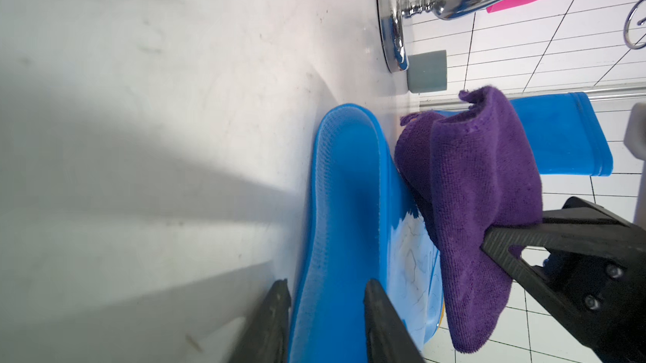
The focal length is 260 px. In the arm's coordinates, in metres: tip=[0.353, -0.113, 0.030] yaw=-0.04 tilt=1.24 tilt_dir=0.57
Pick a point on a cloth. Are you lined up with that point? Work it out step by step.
Cloth: pixel (466, 166)
Where the gripper would land if lowered straight down: (274, 280)
Offset right in the image ≈ 0.063 m
Offset up in the image ≈ 0.043 m
Image right, in the arm's axes = (cos(yaw), sin(yaw)) = (cos(-0.04), sin(-0.04)) = (0.999, -0.040)
Image up, in the arm's axes = (-sin(yaw), cos(yaw)) = (0.040, 0.999)
Move = offset right × image right + offset up × image up = 0.063 × (0.999, -0.040) + 0.043 × (0.040, 0.999) = (0.065, 0.040) m
Goal = tip + move = (0.353, -0.113) + (0.065, 0.040) = (0.418, -0.073) m
Length of the move = √(0.065² + 0.040²) = 0.076 m
Lined up (within 0.02 m)? 0.076 ≥ 0.02, so no
